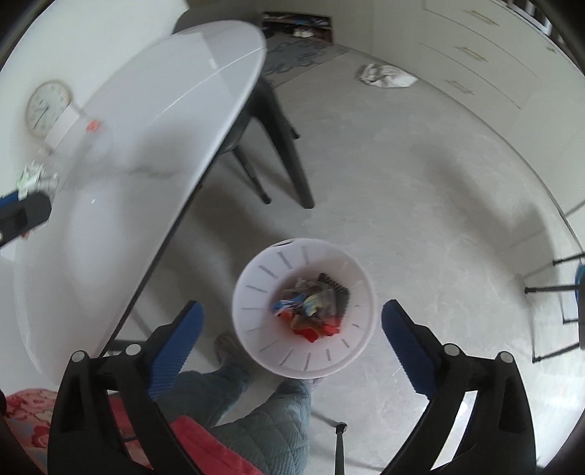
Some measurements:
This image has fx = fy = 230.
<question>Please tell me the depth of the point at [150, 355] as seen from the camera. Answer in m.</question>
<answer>0.06 m</answer>
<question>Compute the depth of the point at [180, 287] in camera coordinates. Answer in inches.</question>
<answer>39 in</answer>
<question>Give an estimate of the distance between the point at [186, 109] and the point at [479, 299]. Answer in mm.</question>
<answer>1201 mm</answer>
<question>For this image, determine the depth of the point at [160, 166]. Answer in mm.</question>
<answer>230 mm</answer>
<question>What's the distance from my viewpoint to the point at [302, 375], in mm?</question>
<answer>338 mm</answer>
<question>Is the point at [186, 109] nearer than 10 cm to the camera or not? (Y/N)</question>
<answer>N</answer>
